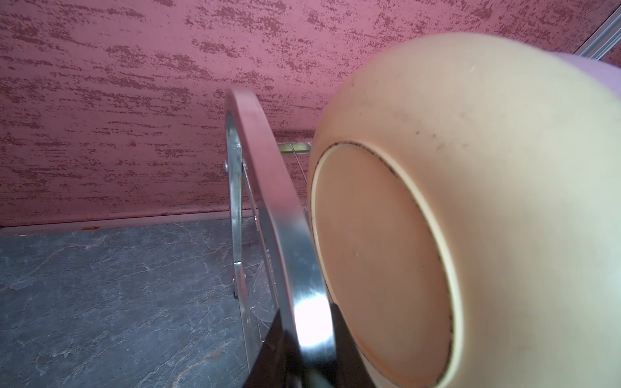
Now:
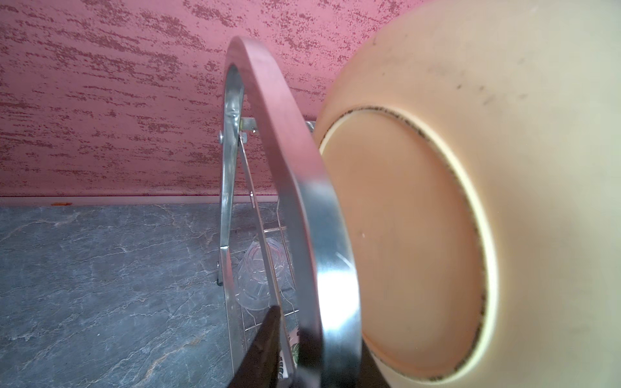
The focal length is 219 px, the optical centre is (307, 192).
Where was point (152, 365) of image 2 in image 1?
[176, 377]
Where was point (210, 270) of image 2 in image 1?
[226, 283]
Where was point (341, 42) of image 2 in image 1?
[339, 60]
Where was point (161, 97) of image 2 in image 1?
[175, 125]
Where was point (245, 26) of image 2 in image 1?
[248, 55]
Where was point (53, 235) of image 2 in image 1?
[84, 257]
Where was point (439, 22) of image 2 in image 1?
[406, 77]
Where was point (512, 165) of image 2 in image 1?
[469, 204]
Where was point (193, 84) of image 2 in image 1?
[204, 111]
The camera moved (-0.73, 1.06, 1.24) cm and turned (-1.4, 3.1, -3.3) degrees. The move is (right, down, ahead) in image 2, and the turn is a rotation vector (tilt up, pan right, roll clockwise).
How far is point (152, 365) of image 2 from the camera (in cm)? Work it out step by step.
Match in image 1: (176, 377)
Lens distortion: small, but non-square pixels can throw off triangulation
Depth by eye ≈ 32.0 cm
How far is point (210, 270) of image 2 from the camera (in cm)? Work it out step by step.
Match in image 1: (226, 283)
Lens distortion: small
Corrected for the turn = (226, 283) rotated by (1.4, -3.1, 3.3) degrees = (208, 274)
Shift in y = 274 - 270 = 4 px, too small to triangulate
Depth by eye ≈ 42.1 cm
